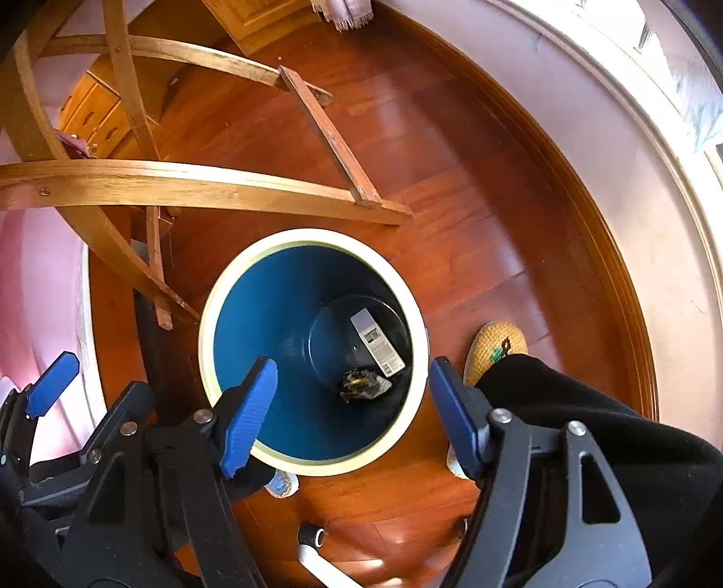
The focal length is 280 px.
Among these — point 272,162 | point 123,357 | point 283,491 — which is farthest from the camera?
point 272,162

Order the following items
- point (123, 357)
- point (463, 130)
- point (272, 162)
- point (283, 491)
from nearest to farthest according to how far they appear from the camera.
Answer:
point (123, 357) < point (283, 491) < point (463, 130) < point (272, 162)

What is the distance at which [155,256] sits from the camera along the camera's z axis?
449 mm

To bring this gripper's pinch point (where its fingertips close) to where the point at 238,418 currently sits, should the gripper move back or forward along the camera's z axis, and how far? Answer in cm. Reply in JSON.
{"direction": "back", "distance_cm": 5.2}

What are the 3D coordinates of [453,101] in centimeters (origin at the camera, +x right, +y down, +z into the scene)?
(23.2, -42.3, 51.6)

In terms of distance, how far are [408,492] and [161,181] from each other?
1.953 feet

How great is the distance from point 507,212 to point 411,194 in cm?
19.1

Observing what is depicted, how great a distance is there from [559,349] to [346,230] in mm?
470

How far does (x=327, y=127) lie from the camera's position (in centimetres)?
40.9

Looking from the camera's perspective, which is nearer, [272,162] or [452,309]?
[452,309]

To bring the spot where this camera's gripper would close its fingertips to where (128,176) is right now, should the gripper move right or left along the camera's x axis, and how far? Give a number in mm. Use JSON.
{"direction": "left", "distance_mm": 189}

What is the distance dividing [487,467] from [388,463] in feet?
1.516

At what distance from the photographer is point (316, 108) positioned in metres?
0.429

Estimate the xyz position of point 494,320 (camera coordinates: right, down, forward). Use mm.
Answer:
(247, 66, 438)

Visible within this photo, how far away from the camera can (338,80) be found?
60.4 cm

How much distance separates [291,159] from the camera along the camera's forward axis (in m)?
0.594

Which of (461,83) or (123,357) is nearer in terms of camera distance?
(123,357)

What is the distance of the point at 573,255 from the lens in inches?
16.02

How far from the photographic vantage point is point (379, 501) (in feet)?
1.351

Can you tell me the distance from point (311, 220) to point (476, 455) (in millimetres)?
533

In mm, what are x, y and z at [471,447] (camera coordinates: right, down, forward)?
(35, 49, 67)

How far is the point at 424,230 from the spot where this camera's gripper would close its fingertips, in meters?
0.407

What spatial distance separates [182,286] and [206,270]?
92 mm

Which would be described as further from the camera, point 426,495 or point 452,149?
point 452,149

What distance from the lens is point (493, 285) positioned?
1.463 ft

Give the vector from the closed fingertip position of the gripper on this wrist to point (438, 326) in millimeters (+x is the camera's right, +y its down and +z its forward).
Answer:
(145, 39, 332)

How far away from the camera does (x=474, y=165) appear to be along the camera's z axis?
1.589 ft
